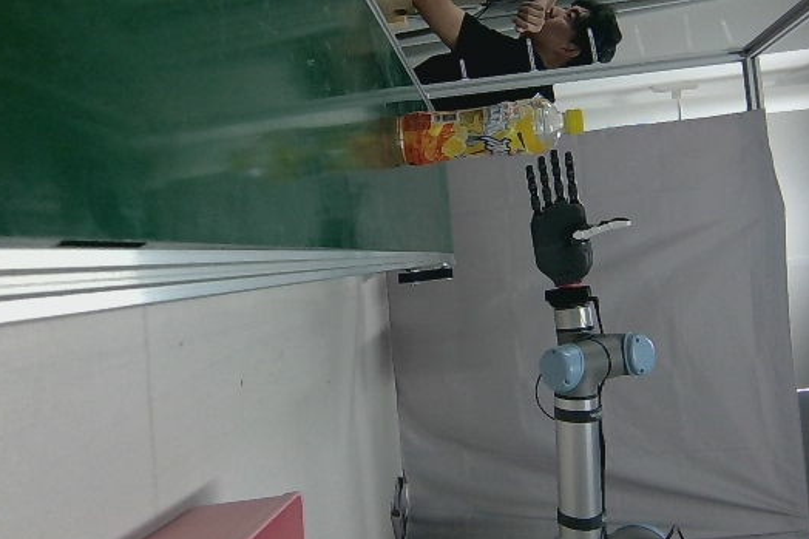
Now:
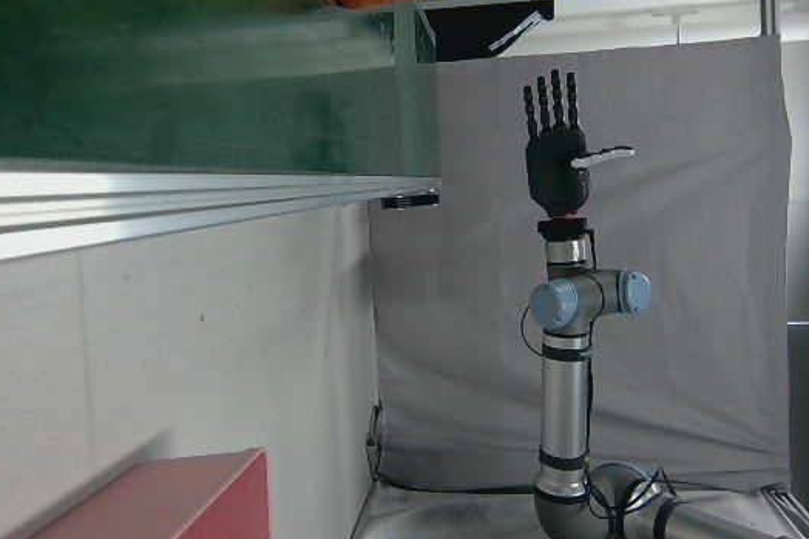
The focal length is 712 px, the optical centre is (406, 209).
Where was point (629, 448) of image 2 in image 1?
[649, 513]
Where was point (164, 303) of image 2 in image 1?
[211, 367]
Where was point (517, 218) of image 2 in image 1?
[529, 290]
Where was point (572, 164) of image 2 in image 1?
[574, 236]
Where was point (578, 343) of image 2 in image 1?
[587, 405]
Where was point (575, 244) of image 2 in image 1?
[581, 311]
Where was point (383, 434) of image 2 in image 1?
[408, 506]
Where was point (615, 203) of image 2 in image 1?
[621, 271]
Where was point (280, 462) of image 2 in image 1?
[312, 521]
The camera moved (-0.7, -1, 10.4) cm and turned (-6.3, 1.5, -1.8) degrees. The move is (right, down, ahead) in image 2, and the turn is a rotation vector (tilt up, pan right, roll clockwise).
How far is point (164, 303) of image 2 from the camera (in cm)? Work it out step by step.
Same point in image 1: (211, 367)
Lens distortion: small
With the camera's turn undone = (211, 367) rotated by (6.3, -1.5, 1.8) degrees = (191, 281)
Disparity in x = 191 - 164 = 27 px
Pixels from centre = 191 - 406 = -215 px
Depth = (focal length * move right - pixels from centre * move ahead) / disparity = (712 * (-0.7) - (-215) * 10.4) / 27 = (-498.4 - (-2236)) / 27 = 1737.6 / 27 = 64.4 cm
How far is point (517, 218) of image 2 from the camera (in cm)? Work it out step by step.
Same point in image 1: (529, 290)
Lens distortion: small
With the camera's turn undone = (529, 290) rotated by (6.3, -1.5, 1.8) degrees = (508, 215)
Disparity in x = 508 - 517 = -9 px, too small to triangulate
Estimated depth: about 162.7 cm
